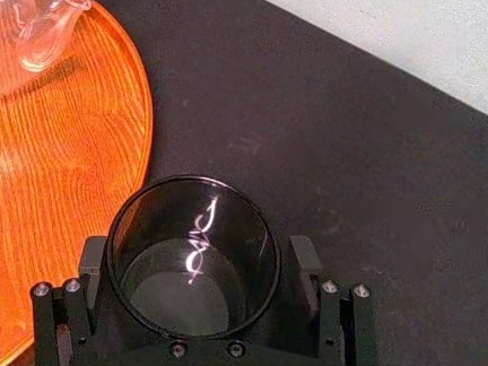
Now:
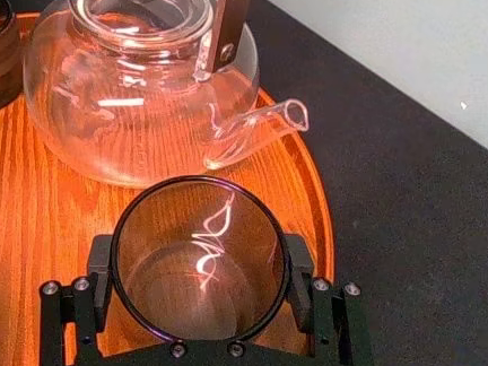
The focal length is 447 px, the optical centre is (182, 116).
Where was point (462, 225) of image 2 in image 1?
[281, 88]
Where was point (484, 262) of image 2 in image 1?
[297, 115]
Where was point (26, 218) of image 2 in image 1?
out of view
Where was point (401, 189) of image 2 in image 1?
[229, 68]
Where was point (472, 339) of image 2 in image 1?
[281, 175]
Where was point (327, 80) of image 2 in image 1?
out of view
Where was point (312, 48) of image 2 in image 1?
out of view
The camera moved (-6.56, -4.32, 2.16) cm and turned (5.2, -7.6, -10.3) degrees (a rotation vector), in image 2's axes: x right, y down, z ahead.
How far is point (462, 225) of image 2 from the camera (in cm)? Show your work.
Same point in image 1: (281, 88)
Lens distortion: small
Without the rotation = (281, 88) rotated by (-5.2, 7.6, 10.3) degrees = (345, 152)
Shift in x = 345 − 462 = -117 px
Pixels from centre = 345 − 182 = 163 px
Depth = (focal length × move right − pixels from centre × move ahead) / shift = (447 × (-6.56) − 163 × 2.16) / (-117) = (-2932.32 − 352.08) / (-117) = -3284.4 / (-117) = 28.1 cm
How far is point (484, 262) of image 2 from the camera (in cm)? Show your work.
Same point in image 1: (297, 115)
Lens distortion: small
Without the rotation = (297, 115) rotated by (-5.2, 7.6, 10.3) degrees = (358, 184)
Shift in x = 358 − 484 = -126 px
Pixels from centre = 358 − 182 = 176 px
Depth = (focal length × move right − pixels from centre × move ahead) / shift = (447 × (-6.56) − 176 × 2.16) / (-126) = (-2932.32 − 380.16) / (-126) = -3312.48 / (-126) = 26.3 cm
